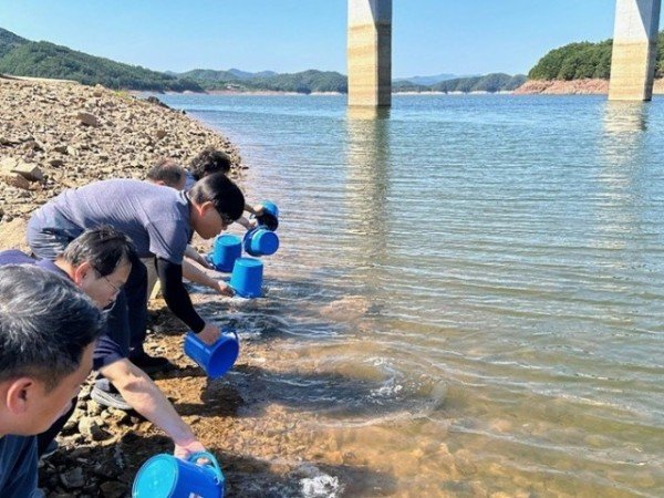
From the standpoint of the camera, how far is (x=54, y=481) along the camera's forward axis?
2809mm

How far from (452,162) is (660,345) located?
35.6 feet

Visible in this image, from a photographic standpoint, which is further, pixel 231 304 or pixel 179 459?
pixel 231 304

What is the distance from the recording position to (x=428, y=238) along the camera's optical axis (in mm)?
7582

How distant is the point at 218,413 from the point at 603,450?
2.08m

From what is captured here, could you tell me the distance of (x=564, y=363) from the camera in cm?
418

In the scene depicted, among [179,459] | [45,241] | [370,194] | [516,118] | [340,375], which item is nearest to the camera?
[179,459]

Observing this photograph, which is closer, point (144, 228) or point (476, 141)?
point (144, 228)

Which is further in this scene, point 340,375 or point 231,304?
point 231,304

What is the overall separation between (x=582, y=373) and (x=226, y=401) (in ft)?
7.39

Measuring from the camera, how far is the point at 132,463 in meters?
3.06

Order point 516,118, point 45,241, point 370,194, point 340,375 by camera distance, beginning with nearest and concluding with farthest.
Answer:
point 45,241
point 340,375
point 370,194
point 516,118

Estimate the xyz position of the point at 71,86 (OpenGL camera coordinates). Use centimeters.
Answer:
(-1132, 704, -2739)

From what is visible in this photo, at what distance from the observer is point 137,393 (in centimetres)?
260

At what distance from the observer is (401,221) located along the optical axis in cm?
866

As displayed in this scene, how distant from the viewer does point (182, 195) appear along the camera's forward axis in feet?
11.2

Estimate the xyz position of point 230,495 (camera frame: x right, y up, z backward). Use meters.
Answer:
(-0.47, -1.13, -2.90)

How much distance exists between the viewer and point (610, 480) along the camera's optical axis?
2980mm

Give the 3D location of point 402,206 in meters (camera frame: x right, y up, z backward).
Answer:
(1.09, 0.66, -9.78)

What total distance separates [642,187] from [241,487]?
9.81 metres

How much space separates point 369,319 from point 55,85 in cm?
2603

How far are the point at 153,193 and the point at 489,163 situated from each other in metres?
12.2

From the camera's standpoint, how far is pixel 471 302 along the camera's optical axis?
530cm
